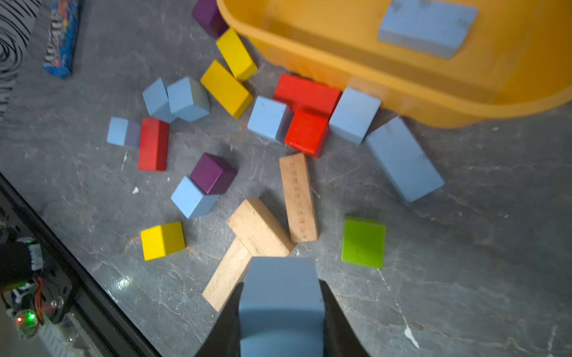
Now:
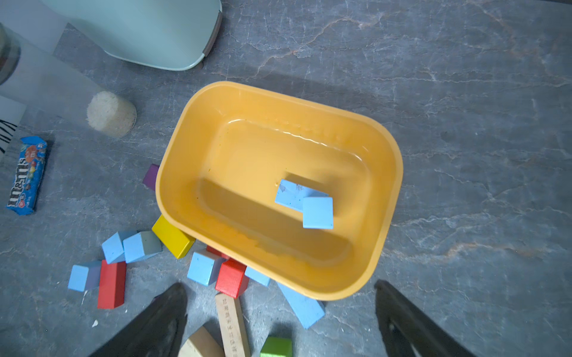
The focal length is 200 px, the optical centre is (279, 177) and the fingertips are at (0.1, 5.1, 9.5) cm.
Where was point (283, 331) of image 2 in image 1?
[367, 210]
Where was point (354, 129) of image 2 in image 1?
out of view
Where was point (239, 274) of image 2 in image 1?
[320, 123]
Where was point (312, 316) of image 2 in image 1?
[426, 185]
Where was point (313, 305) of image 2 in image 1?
[427, 170]
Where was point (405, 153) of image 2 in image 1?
out of view
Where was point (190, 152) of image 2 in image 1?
out of view
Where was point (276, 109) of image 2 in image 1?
out of view
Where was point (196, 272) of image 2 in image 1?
[259, 122]
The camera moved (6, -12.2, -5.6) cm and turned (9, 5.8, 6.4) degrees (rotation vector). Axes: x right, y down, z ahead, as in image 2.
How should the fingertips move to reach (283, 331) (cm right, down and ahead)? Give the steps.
Same point in image 1: (367, 210)
Lens distortion: small, but non-square pixels can throw off triangulation
Depth by eye ≈ 23.7 cm
Right of the camera ≈ 0.5 cm
Down from the camera ≈ 17.0 cm
From the fingertips = (right, down, depth) - fingertips = (0.5, 17.0, 23.7) - (0.1, 5.1, 9.5) = (0.4, 11.9, 14.2) cm
Would closing now pinch that exact spot? no
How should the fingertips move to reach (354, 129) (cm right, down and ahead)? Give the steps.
Same point in image 1: out of view, so can't triangulate
Depth by eye ≈ 20.6 cm
Right of the camera ≈ 7.7 cm
Down from the camera ≈ -4.6 cm
From the fingertips = (right, down, depth) - fingertips = (7.7, -4.6, 20.6) - (0.1, 5.1, 9.5) = (7.6, -9.7, 11.1) cm
Would closing now pinch that exact spot? no
